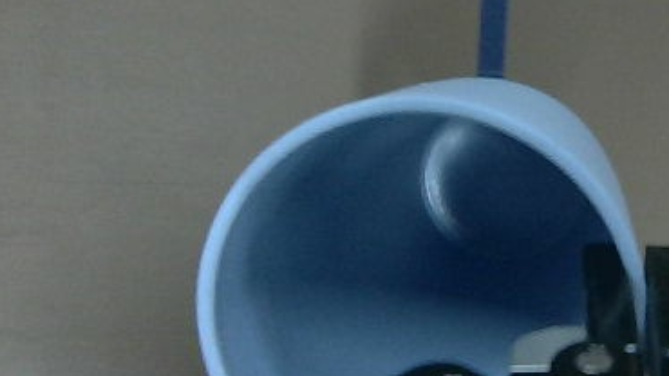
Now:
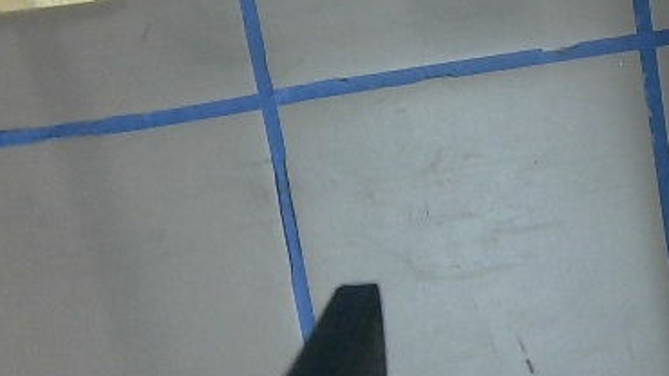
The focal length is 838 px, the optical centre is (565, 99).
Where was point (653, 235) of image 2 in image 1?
out of view
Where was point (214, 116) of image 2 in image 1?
out of view
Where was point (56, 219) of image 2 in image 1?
out of view
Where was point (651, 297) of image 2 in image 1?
out of view
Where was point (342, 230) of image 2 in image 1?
out of view
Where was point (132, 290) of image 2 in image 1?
out of view
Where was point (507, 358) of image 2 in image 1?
out of view
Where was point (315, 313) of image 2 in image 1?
out of view
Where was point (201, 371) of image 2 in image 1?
out of view
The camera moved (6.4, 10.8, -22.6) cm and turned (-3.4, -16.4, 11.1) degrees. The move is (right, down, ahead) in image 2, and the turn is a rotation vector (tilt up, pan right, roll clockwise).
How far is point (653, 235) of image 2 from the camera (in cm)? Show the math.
Match in image 1: out of view, so can't triangulate
Depth ≈ 51.7 cm
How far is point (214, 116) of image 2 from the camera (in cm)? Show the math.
Match in image 1: out of view, so can't triangulate
Depth ≈ 52.7 cm
